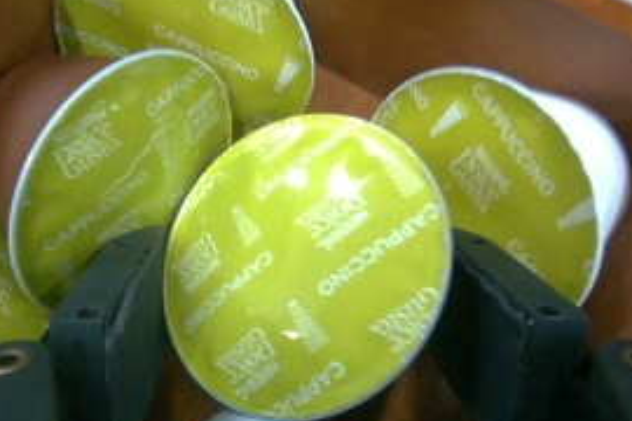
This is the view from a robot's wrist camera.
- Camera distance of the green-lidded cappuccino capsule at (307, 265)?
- 7.3 centimetres
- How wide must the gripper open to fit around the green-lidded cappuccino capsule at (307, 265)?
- 4.3 centimetres
